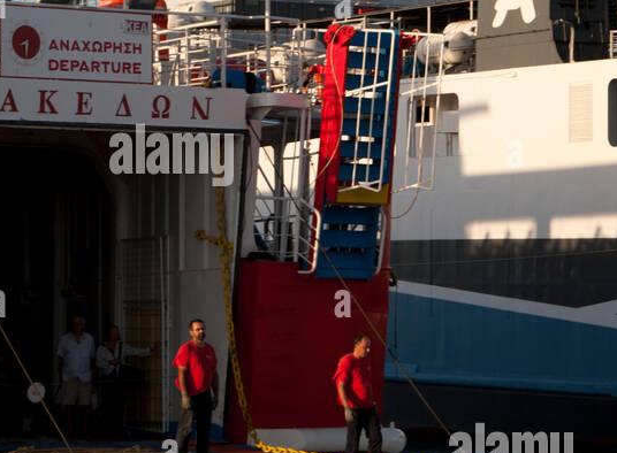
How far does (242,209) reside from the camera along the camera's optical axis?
70.7 ft

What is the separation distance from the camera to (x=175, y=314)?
75.0ft

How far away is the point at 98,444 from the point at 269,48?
523cm

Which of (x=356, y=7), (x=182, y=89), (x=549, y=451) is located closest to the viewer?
(x=182, y=89)

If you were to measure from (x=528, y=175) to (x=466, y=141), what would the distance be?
177 centimetres

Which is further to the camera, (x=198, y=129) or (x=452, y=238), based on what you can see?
(x=452, y=238)

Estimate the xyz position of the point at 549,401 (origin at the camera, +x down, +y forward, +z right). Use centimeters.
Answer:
(301, 3105, 412)

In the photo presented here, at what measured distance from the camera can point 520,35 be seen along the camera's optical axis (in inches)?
1299

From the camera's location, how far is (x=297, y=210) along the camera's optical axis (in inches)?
853

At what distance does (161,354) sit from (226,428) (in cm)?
180

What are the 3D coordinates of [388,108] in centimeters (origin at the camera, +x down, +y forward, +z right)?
(-139, 2120, 94)

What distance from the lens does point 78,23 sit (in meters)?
20.0

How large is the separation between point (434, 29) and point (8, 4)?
2389cm

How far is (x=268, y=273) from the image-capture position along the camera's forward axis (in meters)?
21.2

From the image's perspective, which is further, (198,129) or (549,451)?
(549,451)

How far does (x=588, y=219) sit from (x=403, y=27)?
13700mm

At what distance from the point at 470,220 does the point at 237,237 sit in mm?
11898

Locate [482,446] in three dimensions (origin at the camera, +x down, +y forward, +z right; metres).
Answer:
(3.82, 31.27, 3.01)

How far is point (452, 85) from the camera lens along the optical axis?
3347 centimetres

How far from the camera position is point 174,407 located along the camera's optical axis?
23006 millimetres

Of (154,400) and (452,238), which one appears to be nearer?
(154,400)

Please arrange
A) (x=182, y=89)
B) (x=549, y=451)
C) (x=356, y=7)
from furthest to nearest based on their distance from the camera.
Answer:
(x=356, y=7) → (x=549, y=451) → (x=182, y=89)

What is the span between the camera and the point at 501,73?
32555mm
